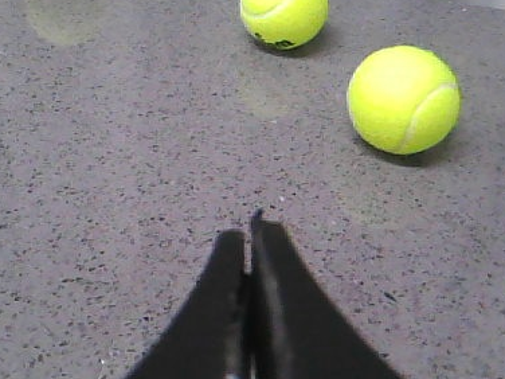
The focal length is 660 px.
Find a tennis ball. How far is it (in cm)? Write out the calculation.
Pixel: (403, 90)
Endpoints: (347, 100), (460, 100)
Apparent span = 460 - 347 = 113 px
Actual span ≈ 6.6 cm
Distance from the camera = focal length * actual span / apparent span = 660 * 6.6 / 113 = 38.5 cm
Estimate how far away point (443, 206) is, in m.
0.381
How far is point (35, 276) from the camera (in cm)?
31.4
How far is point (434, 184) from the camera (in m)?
0.396
